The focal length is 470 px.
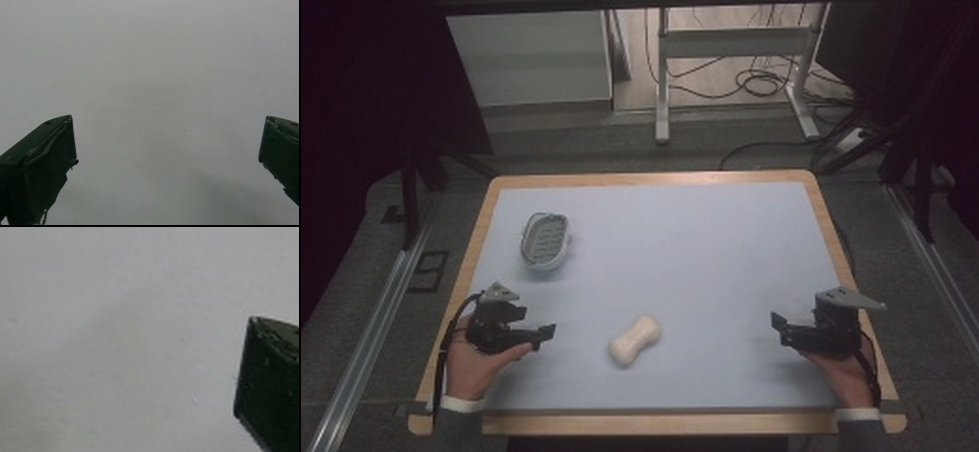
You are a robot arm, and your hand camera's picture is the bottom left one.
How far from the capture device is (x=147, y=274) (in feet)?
0.555

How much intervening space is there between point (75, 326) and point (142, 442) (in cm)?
4.2

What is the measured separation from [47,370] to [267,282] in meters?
0.091

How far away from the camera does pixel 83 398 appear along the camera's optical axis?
142 millimetres

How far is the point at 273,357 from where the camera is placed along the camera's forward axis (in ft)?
0.323

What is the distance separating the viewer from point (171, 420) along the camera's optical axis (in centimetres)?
14.9

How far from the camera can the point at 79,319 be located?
0.152m

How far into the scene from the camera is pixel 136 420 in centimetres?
14.5

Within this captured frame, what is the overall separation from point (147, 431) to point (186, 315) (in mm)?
44

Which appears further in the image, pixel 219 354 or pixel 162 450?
pixel 219 354

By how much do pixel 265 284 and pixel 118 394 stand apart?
7.4 cm

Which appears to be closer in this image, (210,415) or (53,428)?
(53,428)

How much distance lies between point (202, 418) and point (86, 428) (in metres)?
0.038

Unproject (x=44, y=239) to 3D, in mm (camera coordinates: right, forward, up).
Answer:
(-36, 160, 35)

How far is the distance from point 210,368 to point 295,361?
6.9 cm

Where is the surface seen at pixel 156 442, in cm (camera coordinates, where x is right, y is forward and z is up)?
(0.1, 14.4, -3.1)

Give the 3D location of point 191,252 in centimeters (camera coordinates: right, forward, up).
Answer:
(1.4, 18.0, 3.2)

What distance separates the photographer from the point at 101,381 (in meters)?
0.146

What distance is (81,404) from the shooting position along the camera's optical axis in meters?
0.140

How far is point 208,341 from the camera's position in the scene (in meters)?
0.166
